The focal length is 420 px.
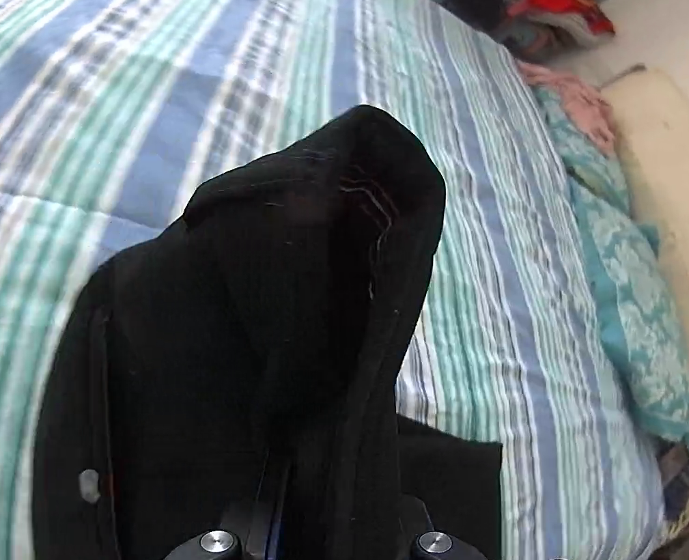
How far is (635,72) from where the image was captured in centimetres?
154.2

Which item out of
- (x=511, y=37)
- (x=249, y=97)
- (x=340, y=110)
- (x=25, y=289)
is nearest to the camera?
(x=25, y=289)

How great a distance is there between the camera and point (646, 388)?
2.160ft

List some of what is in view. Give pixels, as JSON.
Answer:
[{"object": "pants", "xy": [315, 324]}]

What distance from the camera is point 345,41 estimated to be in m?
0.72

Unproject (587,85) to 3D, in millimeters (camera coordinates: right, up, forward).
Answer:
(947, 805, 1345)

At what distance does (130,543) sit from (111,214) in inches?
9.89

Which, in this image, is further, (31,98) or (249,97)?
(249,97)

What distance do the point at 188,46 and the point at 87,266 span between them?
35.7 cm

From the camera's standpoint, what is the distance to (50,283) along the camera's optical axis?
248mm

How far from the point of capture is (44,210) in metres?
0.27

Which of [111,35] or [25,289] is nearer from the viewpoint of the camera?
[25,289]

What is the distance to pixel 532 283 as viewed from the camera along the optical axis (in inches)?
26.16

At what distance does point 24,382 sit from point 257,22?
62.0 cm

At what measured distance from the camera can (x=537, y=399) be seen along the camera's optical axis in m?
0.51

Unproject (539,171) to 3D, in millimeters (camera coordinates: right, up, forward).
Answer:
(475, 281, 946)

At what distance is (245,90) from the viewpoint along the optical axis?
1.569 feet

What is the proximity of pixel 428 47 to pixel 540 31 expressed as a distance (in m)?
1.50
